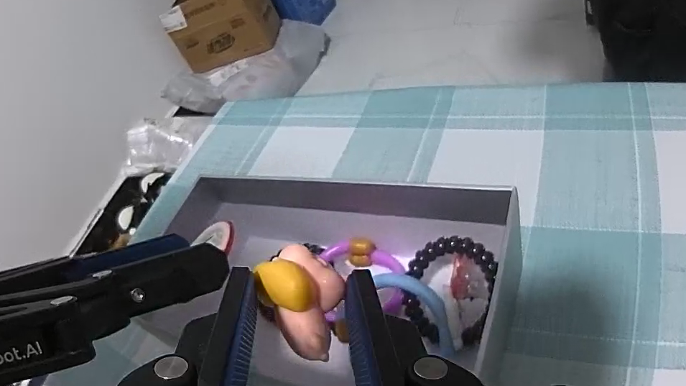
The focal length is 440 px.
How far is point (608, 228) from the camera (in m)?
0.189
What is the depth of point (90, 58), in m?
1.049
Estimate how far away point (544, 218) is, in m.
0.212
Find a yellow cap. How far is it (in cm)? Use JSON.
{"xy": [299, 297], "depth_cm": 11.2}
